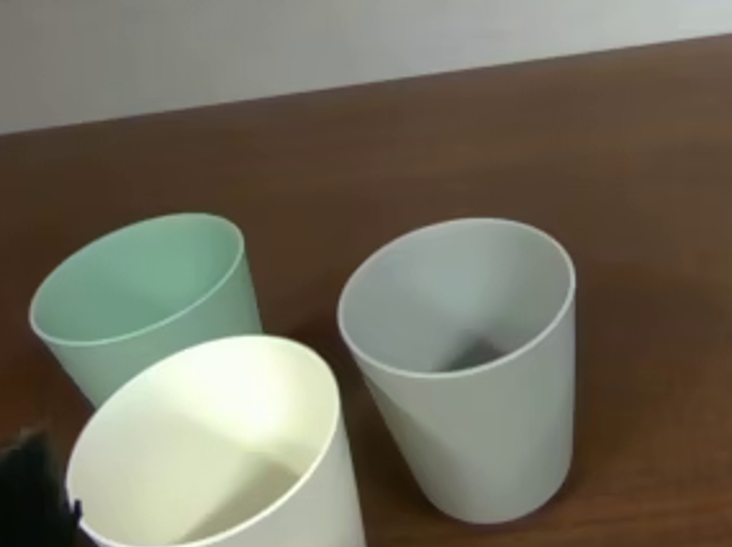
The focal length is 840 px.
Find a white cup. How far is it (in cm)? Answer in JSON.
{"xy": [458, 299], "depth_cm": 31.0}
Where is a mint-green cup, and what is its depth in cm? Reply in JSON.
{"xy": [150, 294], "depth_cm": 34.6}
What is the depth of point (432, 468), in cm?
27.1
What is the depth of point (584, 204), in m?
0.45
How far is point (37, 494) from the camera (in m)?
0.09
